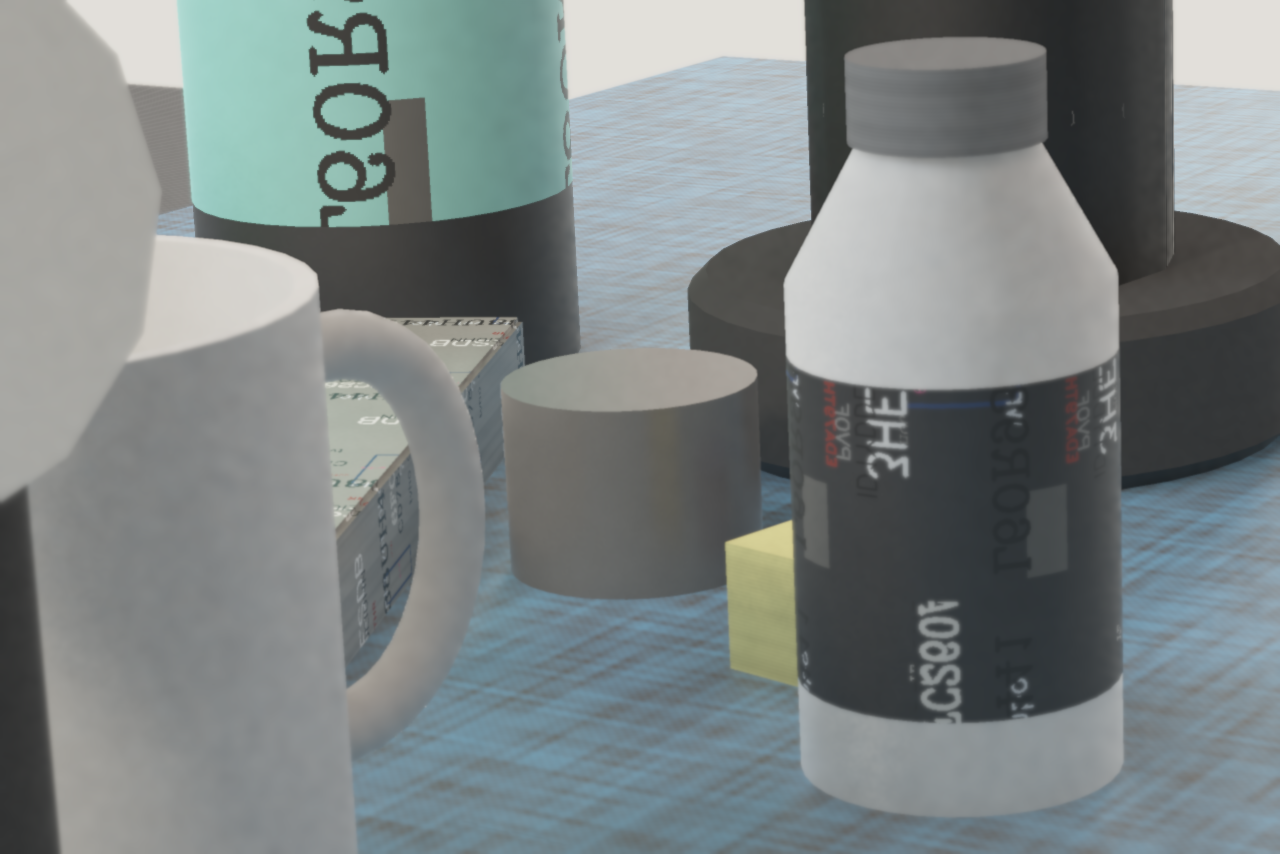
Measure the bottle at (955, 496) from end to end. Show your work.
True size ~ 11.7 cm
Edges: (945, 38), (963, 816)
Apparent size = sqrt((963 - 945)**2 + (816 - 38)**2) = 778 px
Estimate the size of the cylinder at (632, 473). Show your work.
True size ~ 4.7 cm
Edges: (506, 480), (760, 467)
Apparent size = sqrt((760 - 506)**2 + (480 - 467)**2) = 254 px
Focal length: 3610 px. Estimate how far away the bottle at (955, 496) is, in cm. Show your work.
Distance = focal length * true size / apparent size = 3610 * 11.7 / 778 = 54.3 cm
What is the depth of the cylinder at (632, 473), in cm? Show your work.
Distance = focal length * true size / apparent size = 3610 * 4.7 / 254 = 66.8 cm
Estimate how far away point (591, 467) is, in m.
0.651
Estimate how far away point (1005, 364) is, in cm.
52.7
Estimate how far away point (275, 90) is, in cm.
79.2
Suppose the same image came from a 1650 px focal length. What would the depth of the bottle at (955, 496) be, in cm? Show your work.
Distance = focal length * true size / apparent size = 1650 * 11.7 / 778 = 24.8 cm
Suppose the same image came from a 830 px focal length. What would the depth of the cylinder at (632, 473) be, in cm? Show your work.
Distance = focal length * true size / apparent size = 830 * 4.7 / 254 = 15.4 cm
